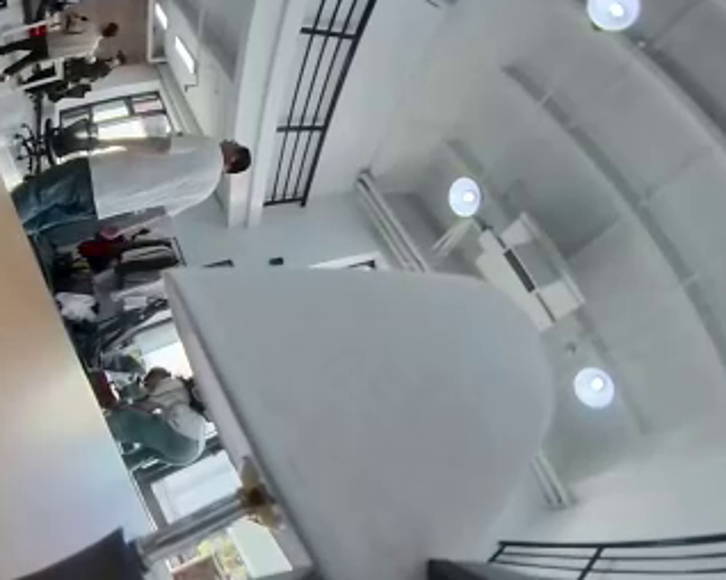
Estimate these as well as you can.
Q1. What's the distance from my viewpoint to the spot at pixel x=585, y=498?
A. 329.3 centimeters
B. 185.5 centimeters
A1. A

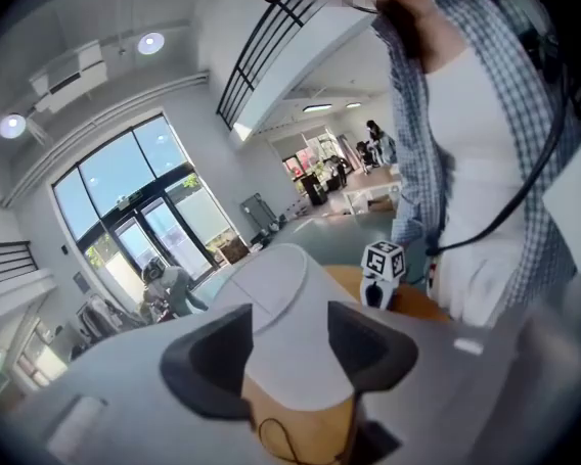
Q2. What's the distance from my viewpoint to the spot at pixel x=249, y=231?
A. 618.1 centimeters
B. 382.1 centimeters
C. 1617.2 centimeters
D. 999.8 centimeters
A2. B

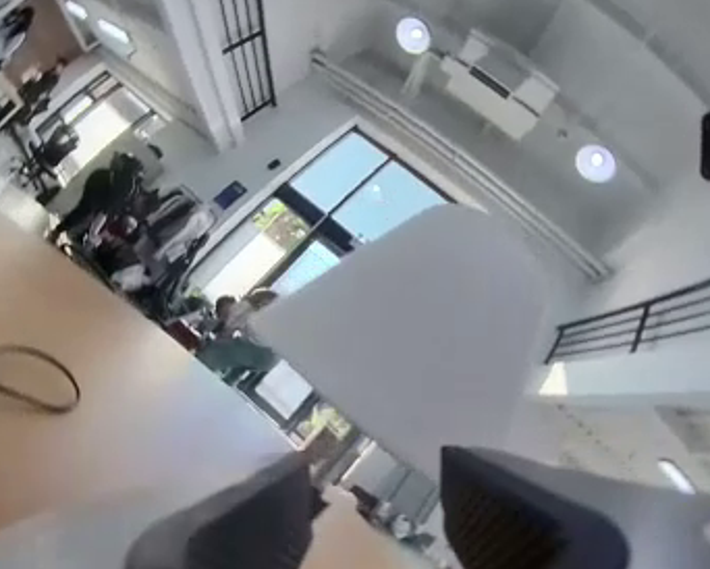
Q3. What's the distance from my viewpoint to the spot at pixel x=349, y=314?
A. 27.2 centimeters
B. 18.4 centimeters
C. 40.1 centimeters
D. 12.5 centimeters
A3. B

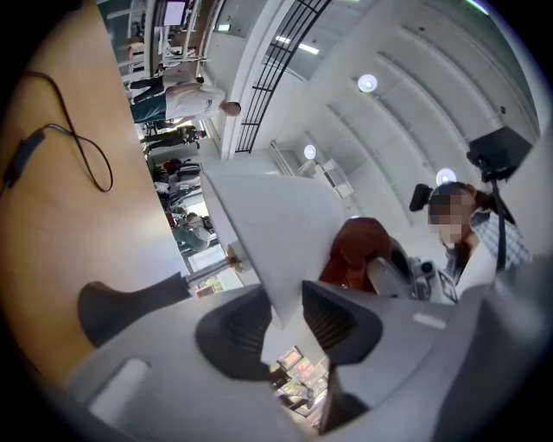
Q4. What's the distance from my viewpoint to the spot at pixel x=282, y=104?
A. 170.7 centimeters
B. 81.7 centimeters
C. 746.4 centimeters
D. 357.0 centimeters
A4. D

